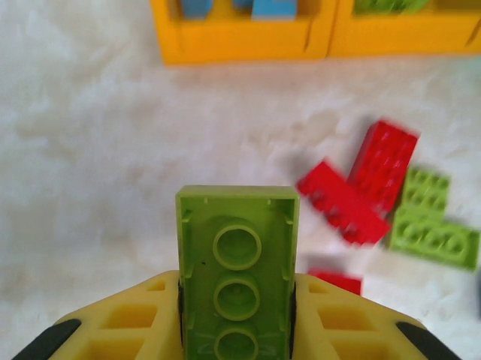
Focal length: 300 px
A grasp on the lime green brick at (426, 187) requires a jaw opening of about 3.1 centimeters.
